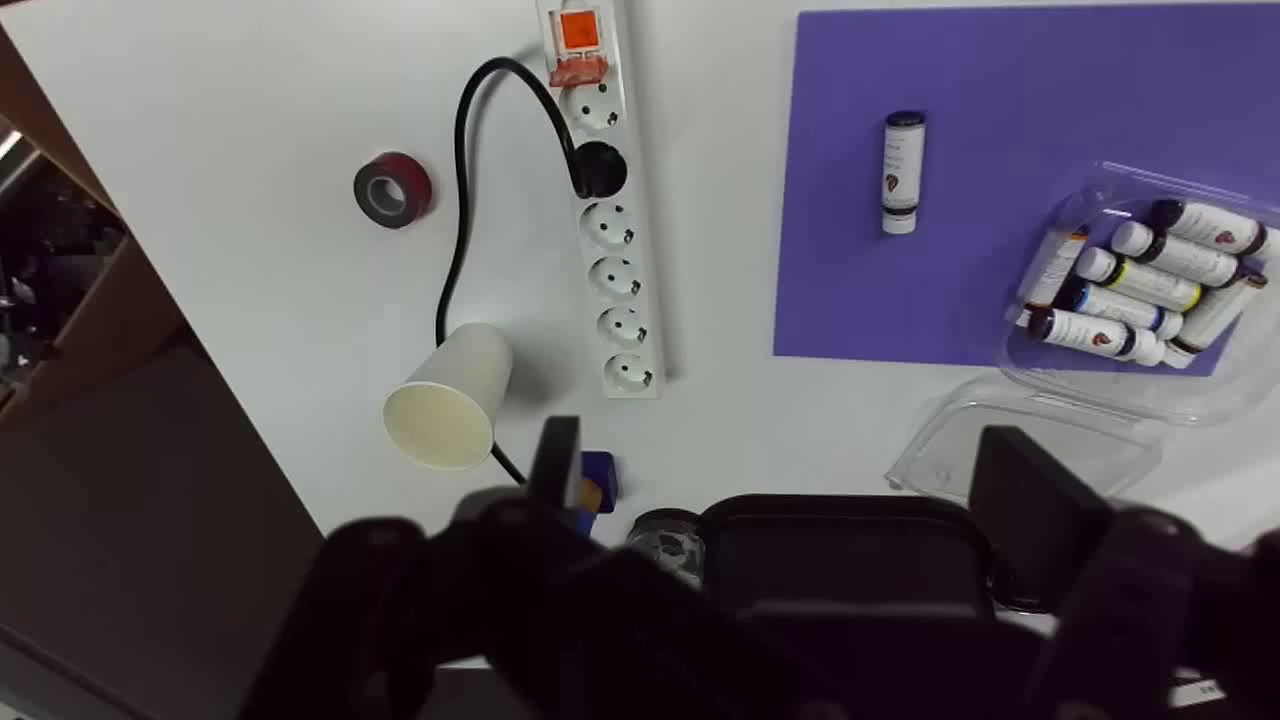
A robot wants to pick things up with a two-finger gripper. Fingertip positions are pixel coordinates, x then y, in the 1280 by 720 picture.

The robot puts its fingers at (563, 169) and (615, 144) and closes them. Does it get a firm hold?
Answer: No

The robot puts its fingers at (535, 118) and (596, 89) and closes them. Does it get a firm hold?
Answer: Yes

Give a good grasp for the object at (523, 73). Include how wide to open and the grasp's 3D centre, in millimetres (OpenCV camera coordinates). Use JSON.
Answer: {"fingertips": [[459, 64], [493, 109]], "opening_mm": 36, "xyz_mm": [-116, -191, 507]}

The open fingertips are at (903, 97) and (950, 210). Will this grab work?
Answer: No

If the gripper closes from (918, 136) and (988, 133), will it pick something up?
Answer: No

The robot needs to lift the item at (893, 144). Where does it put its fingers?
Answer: [[865, 172], [933, 168]]

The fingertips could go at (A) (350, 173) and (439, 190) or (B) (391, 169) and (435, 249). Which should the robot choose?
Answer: A

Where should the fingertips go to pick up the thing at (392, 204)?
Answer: [[359, 150], [430, 223]]

